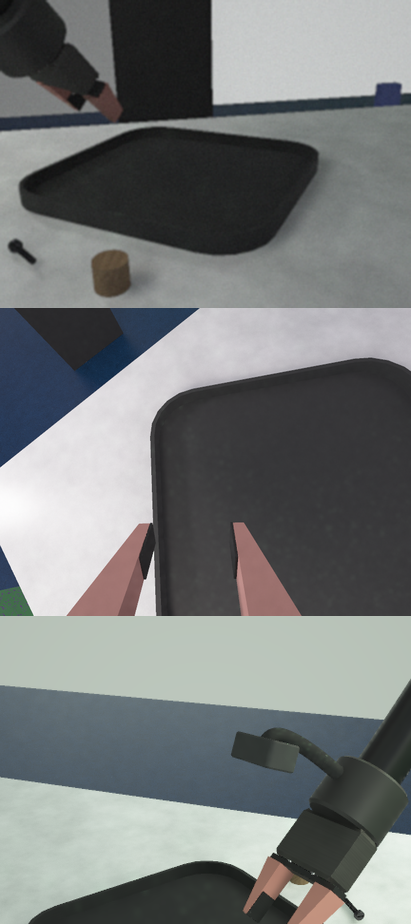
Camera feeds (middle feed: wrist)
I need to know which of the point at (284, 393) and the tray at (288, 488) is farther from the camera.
The point at (284, 393)

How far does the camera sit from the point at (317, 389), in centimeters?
24.5 cm

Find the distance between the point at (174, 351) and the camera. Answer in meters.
0.296 m

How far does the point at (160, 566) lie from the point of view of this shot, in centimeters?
19.2 cm

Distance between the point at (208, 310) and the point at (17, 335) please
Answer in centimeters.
237.7 cm

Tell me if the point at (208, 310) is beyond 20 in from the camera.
No

